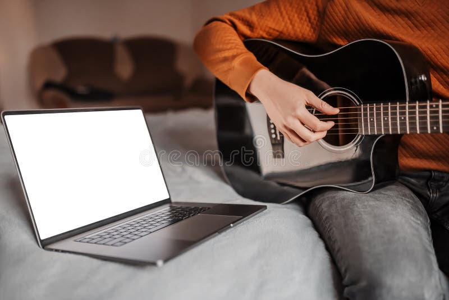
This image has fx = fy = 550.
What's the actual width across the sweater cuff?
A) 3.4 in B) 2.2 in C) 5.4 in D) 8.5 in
A
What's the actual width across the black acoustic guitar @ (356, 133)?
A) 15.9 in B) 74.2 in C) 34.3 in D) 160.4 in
A
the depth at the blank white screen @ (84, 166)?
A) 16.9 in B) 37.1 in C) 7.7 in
B
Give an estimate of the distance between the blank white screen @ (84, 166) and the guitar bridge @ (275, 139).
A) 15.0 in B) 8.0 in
A
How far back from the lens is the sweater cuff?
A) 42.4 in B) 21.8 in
A
